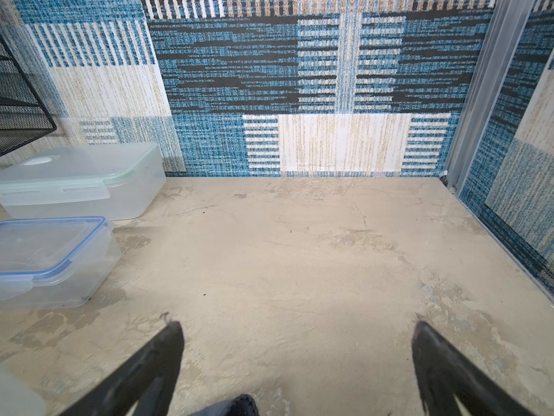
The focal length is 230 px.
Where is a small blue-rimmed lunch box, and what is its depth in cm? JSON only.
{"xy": [42, 263], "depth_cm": 22.0}
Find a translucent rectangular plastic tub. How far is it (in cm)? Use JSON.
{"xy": [98, 179], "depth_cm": 32.1}
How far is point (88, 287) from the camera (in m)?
0.249
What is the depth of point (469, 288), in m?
0.262
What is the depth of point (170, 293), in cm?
26.1
